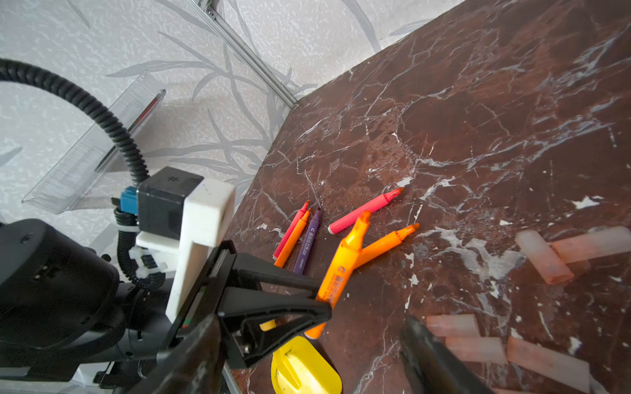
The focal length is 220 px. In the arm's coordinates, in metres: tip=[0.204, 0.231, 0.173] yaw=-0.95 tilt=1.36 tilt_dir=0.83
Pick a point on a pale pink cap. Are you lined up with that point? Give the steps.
Pale pink cap: at (564, 368)
Spot straight below the gripper: (448, 380)
Offset right in the picture: about 0.071 m
Offset up in the picture: about -0.003 m
Picture right, in the arm's axes = (cos(yaw), sin(yaw)) = (cos(-0.95), sin(-0.95)) = (0.582, -0.813)
Picture up, in the arm's axes = (-sin(yaw), cos(yaw)) = (0.813, 0.582)
Move = offset right * picture right + offset up * picture up = 0.071 * (0.582, -0.813) + (-0.003) * (0.813, 0.582) = (0.039, -0.059) m
Target = tip + move = (0.204, 0.231) + (0.039, -0.059) = (0.243, 0.172) m
Length of the move = sqrt(0.039^2 + (-0.059)^2) = 0.071 m
Lined up (within 0.02 m)? 0.071 >= 0.02, so no
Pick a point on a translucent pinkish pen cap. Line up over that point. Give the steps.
Translucent pinkish pen cap: at (443, 324)
Spot straight below the gripper: (448, 380)
Offset right in the picture: about 0.016 m, after correcting for the viewing angle (in raw pixels, the point is left of the landing spot)
Offset up in the picture: about 0.031 m
Picture right, in the arm's axes = (cos(yaw), sin(yaw)) = (cos(-0.95), sin(-0.95)) = (0.582, -0.813)
Picture up, in the arm's axes = (-sin(yaw), cos(yaw)) = (0.813, 0.582)
Move = offset right * picture right + offset up * picture up = 0.016 * (0.582, -0.813) + 0.031 * (0.813, 0.582) = (0.035, 0.005) m
Target = tip + move = (0.204, 0.231) + (0.035, 0.005) = (0.239, 0.236) m
Length of the move = sqrt(0.035^2 + 0.005^2) = 0.035 m
Lined up to begin with (within 0.02 m)? 0.035 >= 0.02, so no
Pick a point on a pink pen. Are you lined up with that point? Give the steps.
Pink pen: at (375, 204)
Spot straight below the gripper: (448, 380)
Offset right in the picture: about -0.010 m
Offset up in the picture: about 0.180 m
Picture right, in the arm's axes = (cos(yaw), sin(yaw)) = (cos(-0.95), sin(-0.95)) = (0.582, -0.813)
Picture up, in the arm's axes = (-sin(yaw), cos(yaw)) = (0.813, 0.582)
Move = offset right * picture right + offset up * picture up = -0.010 * (0.582, -0.813) + 0.180 * (0.813, 0.582) = (0.141, 0.113) m
Target = tip + move = (0.204, 0.231) + (0.141, 0.113) = (0.345, 0.344) m
Length of the move = sqrt(0.141^2 + 0.113^2) = 0.181 m
Lined up (within 0.02 m)? 0.181 >= 0.02, so no
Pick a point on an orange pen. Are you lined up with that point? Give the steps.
Orange pen: at (349, 249)
Spot straight below the gripper: (448, 380)
Offset right in the picture: about 0.005 m, after correcting for the viewing angle (in raw pixels, the point is left of the landing spot)
Offset up in the picture: about 0.050 m
Picture right, in the arm's axes = (cos(yaw), sin(yaw)) = (cos(-0.95), sin(-0.95)) = (0.582, -0.813)
Picture up, in the arm's axes = (-sin(yaw), cos(yaw)) = (0.813, 0.582)
Move = offset right * picture right + offset up * picture up = 0.005 * (0.582, -0.813) + 0.050 * (0.813, 0.582) = (0.044, 0.025) m
Target = tip + move = (0.204, 0.231) + (0.044, 0.025) = (0.248, 0.256) m
Length of the move = sqrt(0.044^2 + 0.025^2) = 0.051 m
Lined up (within 0.02 m)? 0.051 >= 0.02, so no
